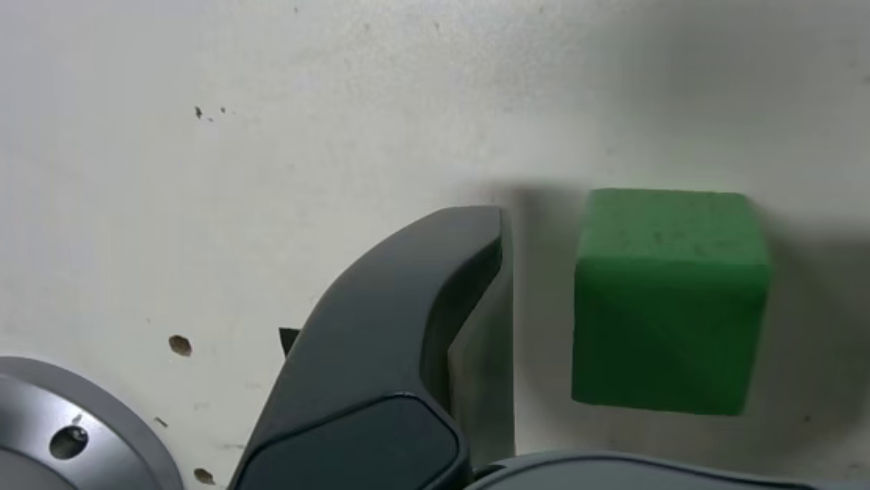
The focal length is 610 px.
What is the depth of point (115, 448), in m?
0.227
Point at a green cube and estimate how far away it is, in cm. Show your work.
Position in the image: (670, 302)
Edges: (574, 295), (766, 306)
Span in pixels = √((766 - 574)² + (306 - 295)²) = 192 px
Actual span ≈ 3.6 cm
Depth = focal length · actual span / span in pixels = 610 · 3.6 / 192 = 11.4 cm
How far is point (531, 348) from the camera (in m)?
0.181
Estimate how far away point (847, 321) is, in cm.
15.8
